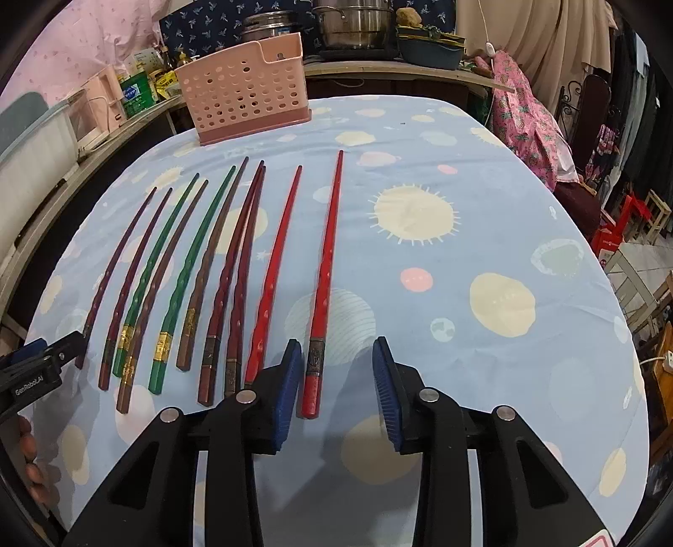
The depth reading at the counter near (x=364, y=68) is 54.0 centimetres.
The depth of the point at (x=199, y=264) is 17.6 centimetres.
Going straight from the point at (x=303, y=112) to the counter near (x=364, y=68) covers 42.4 centimetres.
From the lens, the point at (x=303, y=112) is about 32.6 centimetres away.
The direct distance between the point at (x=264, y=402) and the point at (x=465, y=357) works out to 10.0 centimetres.
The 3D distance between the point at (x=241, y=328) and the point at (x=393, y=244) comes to 10.9 centimetres.
